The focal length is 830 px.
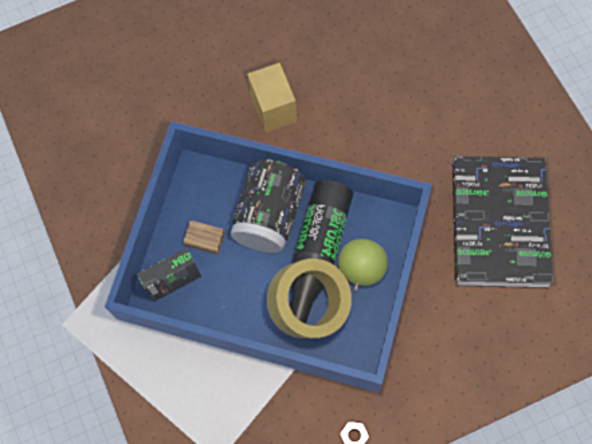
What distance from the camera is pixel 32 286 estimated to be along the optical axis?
2239 millimetres

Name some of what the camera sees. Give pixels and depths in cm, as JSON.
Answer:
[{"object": "box", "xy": [169, 275], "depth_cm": 117.0}, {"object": "book", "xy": [501, 222], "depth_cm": 123.7}, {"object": "jar", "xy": [267, 205], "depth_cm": 118.8}, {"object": "block", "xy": [273, 97], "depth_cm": 127.0}]

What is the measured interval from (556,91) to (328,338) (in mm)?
541

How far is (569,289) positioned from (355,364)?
1.100ft

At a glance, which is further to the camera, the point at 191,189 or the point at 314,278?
the point at 191,189

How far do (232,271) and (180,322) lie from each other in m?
0.135

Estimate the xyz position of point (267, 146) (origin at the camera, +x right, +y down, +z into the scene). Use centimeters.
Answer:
(-4.2, -11.1, 123.5)

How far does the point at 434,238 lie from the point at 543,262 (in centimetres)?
16.0

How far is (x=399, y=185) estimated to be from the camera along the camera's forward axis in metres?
1.218

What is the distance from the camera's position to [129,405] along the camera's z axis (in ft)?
3.886

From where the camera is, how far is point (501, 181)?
1259 millimetres

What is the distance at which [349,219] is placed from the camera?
4.164 ft

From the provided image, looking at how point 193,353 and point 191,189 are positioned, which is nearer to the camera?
point 193,353

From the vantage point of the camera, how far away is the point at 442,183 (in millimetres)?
1290

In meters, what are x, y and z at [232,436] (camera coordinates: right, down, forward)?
(-0.089, 0.304, 1.165)

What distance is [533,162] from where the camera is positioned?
1.268 metres

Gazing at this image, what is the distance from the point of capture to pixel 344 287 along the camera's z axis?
1140mm
